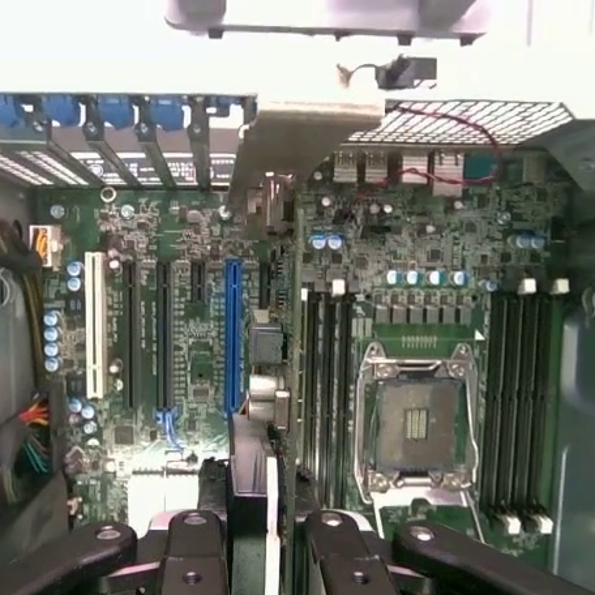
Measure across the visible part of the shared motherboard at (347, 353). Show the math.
Physical span ≈ 31.4 cm
Edges: (44, 346), (554, 359)
Apparent span = √((554 - 44)² + (359 - 346)²) = 510 px
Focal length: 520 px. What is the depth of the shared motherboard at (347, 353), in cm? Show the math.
Depth = focal length × physical span / apparent span = 520 × 31.4 / 510 = 32.0 cm
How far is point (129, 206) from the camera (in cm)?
30.7
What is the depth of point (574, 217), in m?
0.31
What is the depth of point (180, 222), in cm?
30.9
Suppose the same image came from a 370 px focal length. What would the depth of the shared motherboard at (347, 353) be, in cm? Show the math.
Depth = focal length × physical span / apparent span = 370 × 31.4 / 510 = 22.8 cm
